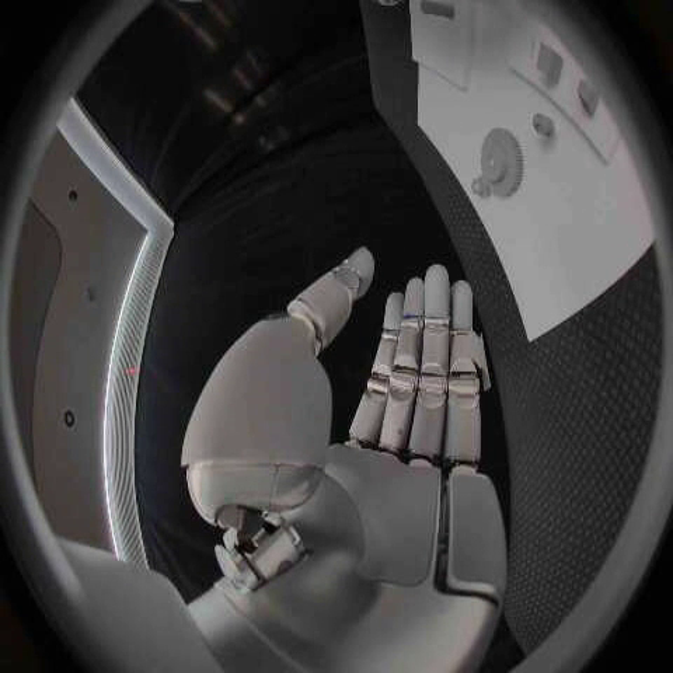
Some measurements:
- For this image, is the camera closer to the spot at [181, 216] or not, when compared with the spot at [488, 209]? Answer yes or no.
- No
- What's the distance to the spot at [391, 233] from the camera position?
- About 73.9 cm
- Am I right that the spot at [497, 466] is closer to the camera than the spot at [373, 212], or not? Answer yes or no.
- Yes
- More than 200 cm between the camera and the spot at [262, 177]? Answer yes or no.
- No
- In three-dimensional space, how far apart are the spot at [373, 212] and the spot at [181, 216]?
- About 158.0 cm
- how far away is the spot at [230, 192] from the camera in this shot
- About 107.1 cm
